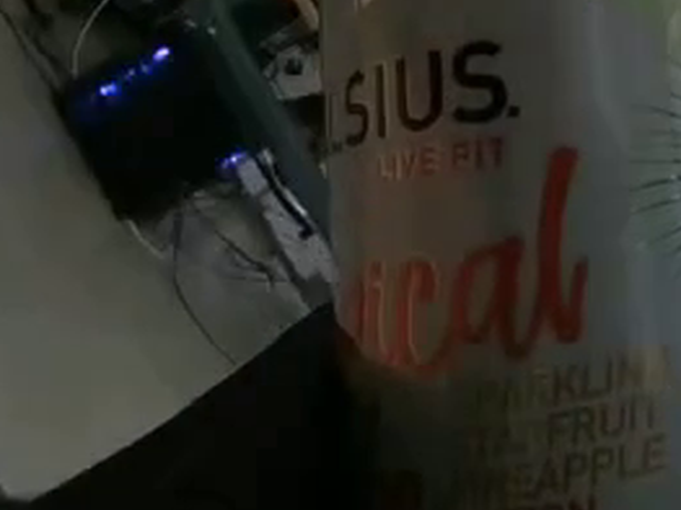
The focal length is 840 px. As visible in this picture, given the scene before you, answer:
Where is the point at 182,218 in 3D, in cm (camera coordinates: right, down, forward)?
(-53.5, -13.4, 312.3)

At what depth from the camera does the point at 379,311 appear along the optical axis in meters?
0.081

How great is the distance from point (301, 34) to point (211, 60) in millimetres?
365

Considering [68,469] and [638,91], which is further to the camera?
[68,469]

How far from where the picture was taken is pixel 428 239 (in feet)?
0.253

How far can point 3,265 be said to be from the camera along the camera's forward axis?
2.246 metres

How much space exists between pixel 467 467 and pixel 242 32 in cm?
300.3

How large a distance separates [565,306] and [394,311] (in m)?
0.016

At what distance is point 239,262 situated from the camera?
10.782 ft

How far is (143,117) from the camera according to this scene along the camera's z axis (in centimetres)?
280.7

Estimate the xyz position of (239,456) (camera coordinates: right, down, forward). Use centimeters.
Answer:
(-0.7, 1.6, 7.0)

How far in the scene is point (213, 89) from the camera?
274.4cm

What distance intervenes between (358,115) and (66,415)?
2184 mm

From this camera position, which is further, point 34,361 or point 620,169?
point 34,361

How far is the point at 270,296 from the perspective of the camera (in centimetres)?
335.2

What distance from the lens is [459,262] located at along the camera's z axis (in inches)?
2.97

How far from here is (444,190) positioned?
76 mm

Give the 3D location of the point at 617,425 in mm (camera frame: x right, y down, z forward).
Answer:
(24, 15, 70)

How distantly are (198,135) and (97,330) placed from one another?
69.4 cm

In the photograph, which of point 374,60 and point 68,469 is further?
point 68,469

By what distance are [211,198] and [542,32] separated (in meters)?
3.221
